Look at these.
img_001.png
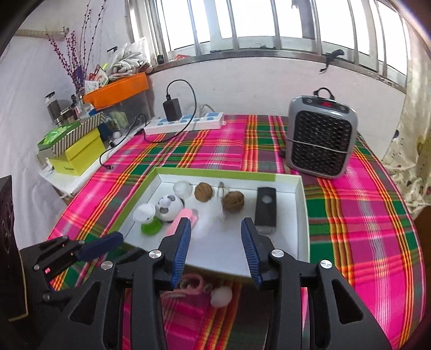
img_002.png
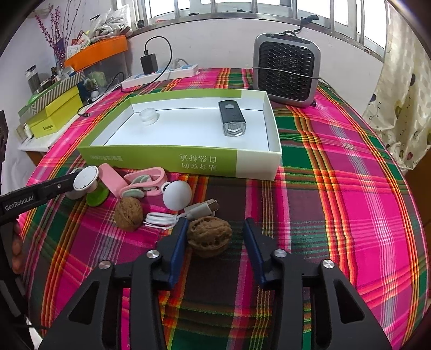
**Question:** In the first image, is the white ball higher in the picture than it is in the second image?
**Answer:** No

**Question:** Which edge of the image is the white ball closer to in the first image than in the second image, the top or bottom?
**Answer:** Bottom

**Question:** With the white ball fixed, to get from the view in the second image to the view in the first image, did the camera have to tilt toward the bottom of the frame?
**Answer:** No

